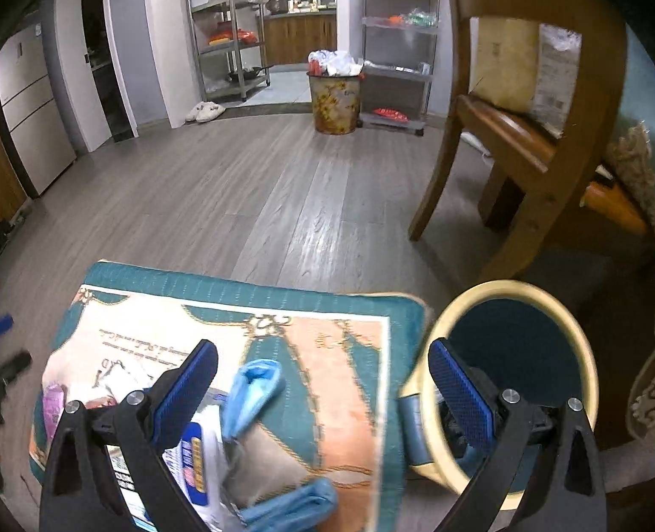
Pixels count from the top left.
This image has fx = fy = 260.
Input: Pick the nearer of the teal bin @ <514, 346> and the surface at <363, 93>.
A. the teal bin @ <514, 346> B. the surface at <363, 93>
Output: A
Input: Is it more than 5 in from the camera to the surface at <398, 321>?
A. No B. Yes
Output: B
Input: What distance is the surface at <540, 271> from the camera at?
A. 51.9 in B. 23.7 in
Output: B
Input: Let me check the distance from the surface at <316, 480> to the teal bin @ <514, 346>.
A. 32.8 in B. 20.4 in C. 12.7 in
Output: C
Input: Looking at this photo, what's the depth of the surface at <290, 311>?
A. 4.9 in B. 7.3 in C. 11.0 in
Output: C
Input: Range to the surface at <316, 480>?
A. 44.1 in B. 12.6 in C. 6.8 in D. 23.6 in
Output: C
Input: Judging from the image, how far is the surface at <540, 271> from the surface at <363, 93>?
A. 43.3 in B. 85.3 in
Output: A
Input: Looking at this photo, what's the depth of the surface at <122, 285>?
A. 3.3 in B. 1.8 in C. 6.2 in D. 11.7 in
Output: D
